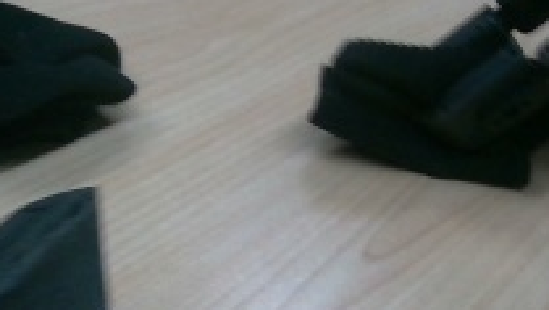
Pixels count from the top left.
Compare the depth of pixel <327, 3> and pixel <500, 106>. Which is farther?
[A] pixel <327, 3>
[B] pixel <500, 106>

A

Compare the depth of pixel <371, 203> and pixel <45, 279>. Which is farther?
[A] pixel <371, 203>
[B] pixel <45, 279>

A

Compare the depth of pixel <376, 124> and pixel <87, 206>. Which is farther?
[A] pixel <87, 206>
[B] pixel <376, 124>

B

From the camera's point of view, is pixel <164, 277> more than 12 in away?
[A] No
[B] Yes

A

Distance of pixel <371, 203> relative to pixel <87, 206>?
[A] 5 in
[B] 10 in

A

